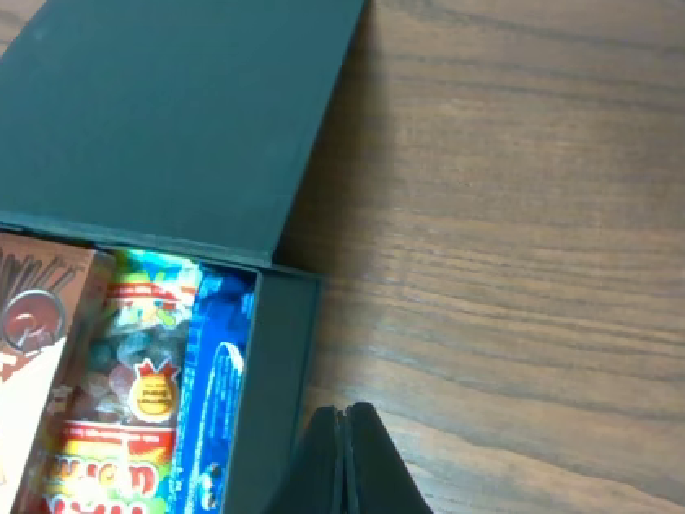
The spot at pixel (431,262) appears at a camera distance of 0.269 metres.
The z-distance from the camera to the spot at pixel (344,391) is 0.274 metres.
Relative to the camera, the spot at pixel (423,348) sits at a depth of 0.266 metres.
The image puts the spot at pixel (417,23) at a depth of 0.281 metres.
The segment joining the spot at pixel (417,23) and the spot at pixel (282,207) has a length of 0.140 metres.
